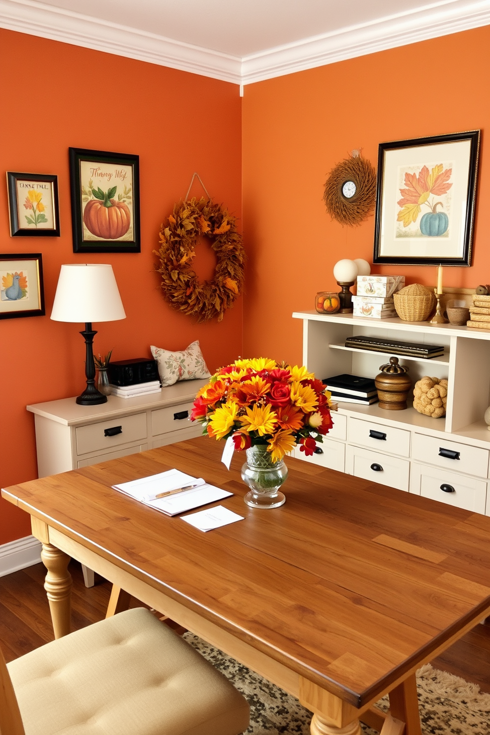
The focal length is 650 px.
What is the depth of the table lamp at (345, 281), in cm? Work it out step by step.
Opposite edges: (345, 259), (345, 313)
Real size ≈ 29.5 cm
Size in pixels = 313 − 259 = 54 px
Depth = focal length × real size ÷ size in pixels = 650 × 29.5 ÷ 54 = 355.1 cm
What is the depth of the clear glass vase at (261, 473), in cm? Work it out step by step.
Opposite edges: (263, 444), (263, 508)
Real size ≈ 19.2 cm
Size in pixels = 508 − 444 = 64 px
Depth = focal length × real size ÷ size in pixels = 650 × 19.2 ÷ 64 = 195.0 cm
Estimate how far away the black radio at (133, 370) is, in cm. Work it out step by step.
Opposite edges: (107, 375), (158, 368)
Real size ≈ 28.1 cm
Size in pixels = √((158 − 107)² + (375 − 368)²) = 51 px
Depth = focal length × real size ÷ size in pixels = 650 × 28.1 ÷ 51 = 358.1 cm
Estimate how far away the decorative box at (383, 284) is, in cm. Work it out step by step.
Opposite edges: (356, 285), (404, 286)
Real size ≈ 24.9 cm
Size in pixels = √((404 − 356)² + (286 − 285)²) = 48 px
Depth = focal length × real size ÷ size in pixels = 650 × 24.9 ÷ 48 = 337.2 cm
